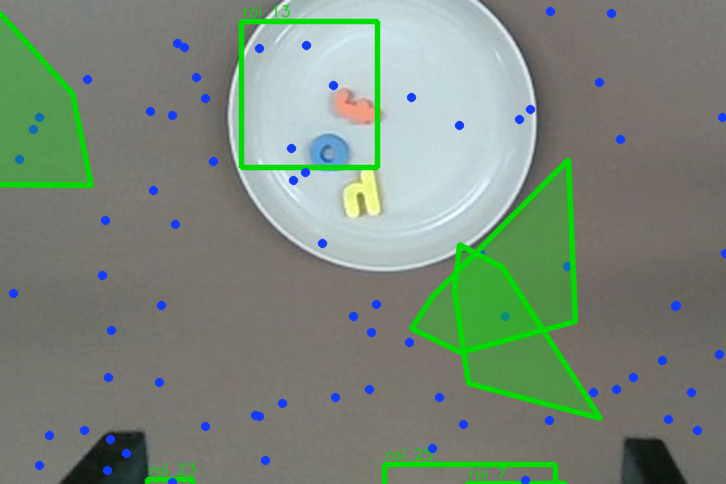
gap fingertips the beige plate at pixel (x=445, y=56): 388 millimetres
